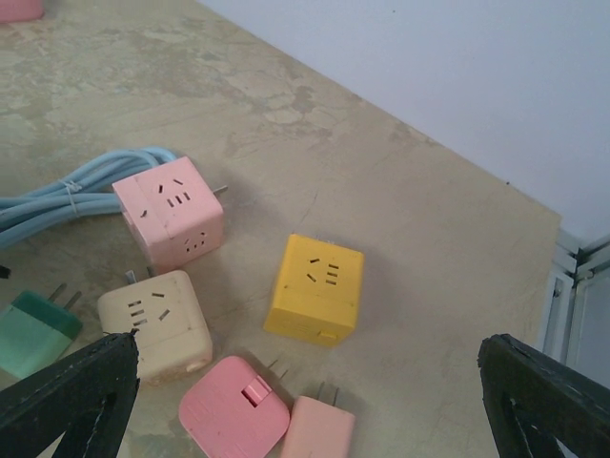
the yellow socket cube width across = 0.06 metres
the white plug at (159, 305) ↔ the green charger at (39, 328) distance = 0.08 metres
